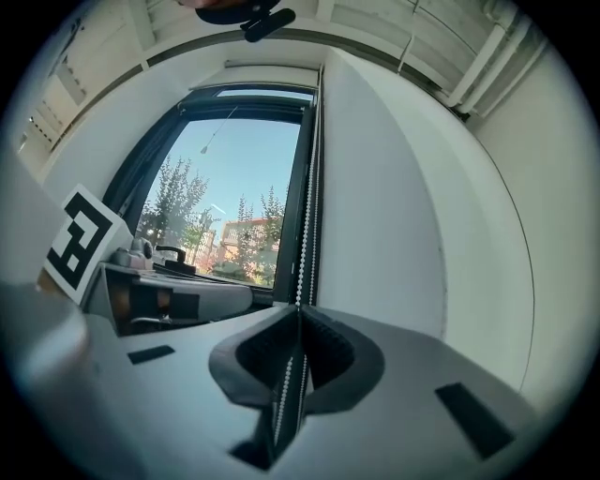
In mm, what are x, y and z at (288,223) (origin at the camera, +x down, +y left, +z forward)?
(-34, 28, 325)

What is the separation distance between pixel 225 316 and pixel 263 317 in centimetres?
5.8

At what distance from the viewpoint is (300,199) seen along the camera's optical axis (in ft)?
1.14

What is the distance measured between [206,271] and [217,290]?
0.34 metres

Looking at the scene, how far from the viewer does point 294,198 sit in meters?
0.35

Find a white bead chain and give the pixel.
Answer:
[305, 234]

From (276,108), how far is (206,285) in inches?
27.98

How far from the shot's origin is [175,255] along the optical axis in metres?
0.36

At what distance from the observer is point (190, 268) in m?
0.36

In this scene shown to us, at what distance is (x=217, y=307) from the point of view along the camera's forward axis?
104 mm

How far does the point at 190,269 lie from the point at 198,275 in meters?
0.03

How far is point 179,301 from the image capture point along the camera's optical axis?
0.08 m

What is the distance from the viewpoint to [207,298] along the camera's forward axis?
0.323 feet

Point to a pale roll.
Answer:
(268,77)

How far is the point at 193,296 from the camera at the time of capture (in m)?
0.09

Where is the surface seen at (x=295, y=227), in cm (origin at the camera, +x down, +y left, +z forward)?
(-2.5, 1.0, 32.2)
